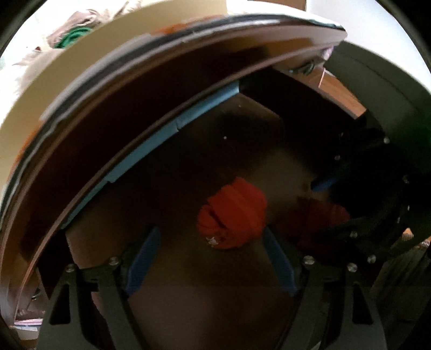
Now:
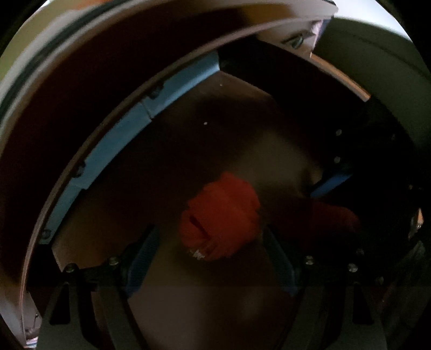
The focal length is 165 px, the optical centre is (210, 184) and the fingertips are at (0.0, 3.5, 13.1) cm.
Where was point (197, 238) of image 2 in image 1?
[213, 228]
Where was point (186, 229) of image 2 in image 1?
[204, 219]
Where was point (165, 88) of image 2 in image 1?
[193, 105]
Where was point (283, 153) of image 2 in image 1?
[288, 166]
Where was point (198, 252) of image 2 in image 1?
[213, 239]
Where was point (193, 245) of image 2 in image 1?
[209, 233]
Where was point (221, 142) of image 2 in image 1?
[237, 153]
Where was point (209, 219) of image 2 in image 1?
[226, 211]
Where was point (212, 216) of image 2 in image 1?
[228, 208]
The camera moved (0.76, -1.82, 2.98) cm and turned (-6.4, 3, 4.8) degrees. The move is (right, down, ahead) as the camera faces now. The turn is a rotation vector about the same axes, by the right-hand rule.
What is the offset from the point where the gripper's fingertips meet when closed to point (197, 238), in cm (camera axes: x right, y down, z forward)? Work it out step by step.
Same point in image 1: (213, 228)
Lens distortion: small
With the camera's turn undone = (213, 228) rotated by (6.4, -3, -4.8) degrees = (207, 209)
Disparity in y = 209 - 238 = -29 px
Pixels from centre = 209 - 184 = 25 px
Depth = (focal length * move down - pixels from centre * move ahead) / disparity = (165 * (-1.82) - 25 * 2.98) / (-29) = (-300.3 - 74.5) / (-29) = -374.8 / (-29) = 12.9 cm
Right of the camera ≈ -1.1 cm
Down from the camera ≈ 4.5 cm
Offset = (right, down, depth) - fingertips = (-1.1, 4.5, 12.9) - (0.0, 3.5, 13.1) = (-1.1, 1.0, -0.2) cm
Would the fingertips close on that exact spot? yes
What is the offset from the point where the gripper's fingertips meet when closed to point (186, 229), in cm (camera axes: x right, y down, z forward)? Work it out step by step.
Same point in image 1: (204, 219)
Lens distortion: small
With the camera's turn undone = (204, 219) rotated by (6.4, -3, -4.8) degrees = (198, 201)
Disparity in y = 201 - 229 = -28 px
Pixels from centre = 201 - 184 = 17 px
Depth = (focal length * move down - pixels from centre * move ahead) / disparity = (165 * (-1.82) - 17 * 2.98) / (-28) = (-300.3 - 50.66) / (-28) = -350.96 / (-28) = 12.5 cm
Right of the camera = (x - centre x) * depth / focal length = (186 - 210) * 12.5 / 165 = -1.8 cm
Down from the camera = (y - centre y) * depth / focal length = (229 - 184) * 12.5 / 165 = 3.4 cm
Offset = (right, down, depth) - fingertips = (-1.8, 3.4, 12.5) - (0.0, 3.5, 13.1) = (-1.8, -0.1, -0.6) cm
Would the fingertips close on that exact spot? yes
